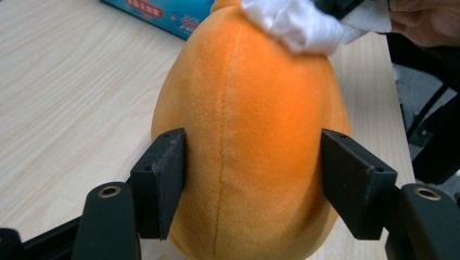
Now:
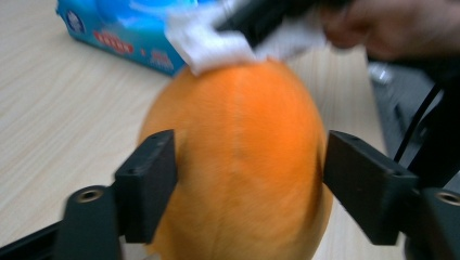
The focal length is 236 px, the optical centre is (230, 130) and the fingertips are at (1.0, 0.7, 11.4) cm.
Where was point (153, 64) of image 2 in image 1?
[181, 32]
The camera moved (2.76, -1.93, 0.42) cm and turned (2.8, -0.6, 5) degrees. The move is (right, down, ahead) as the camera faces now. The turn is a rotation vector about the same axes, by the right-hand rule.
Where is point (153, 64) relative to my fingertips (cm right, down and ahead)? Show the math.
In image 1: (181, 32)
Lens distortion: small
Without the rotation = (181, 32) rotated by (-2.8, 0.6, -5) degrees = (177, 50)
Parallax in x = 177 − 153 = 24 px
Pixels from centre = 177 − 230 = -53 px
Depth = (focal length × move right − pixels from centre × move ahead) / parallax = (236 × 2.76 − (-53) × 0.42) / 24 = (651.36 − (-22.26)) / 24 = 673.62 / 24 = 28.1 cm
Right of the camera = (x − centre x) × depth / focal length = (153 − 230) × 28.1 / 236 = -9.2 cm
Down from the camera = (y − centre y) × depth / focal length = (64 − 130) × 28.1 / 236 = -7.9 cm
From the fingertips = (right, down, depth) − fingertips = (-9.2, -7.9, 28.1) − (1.0, 0.7, 11.4) = (-10.2, -8.6, 16.7) cm
Would the fingertips close on that exact spot? no
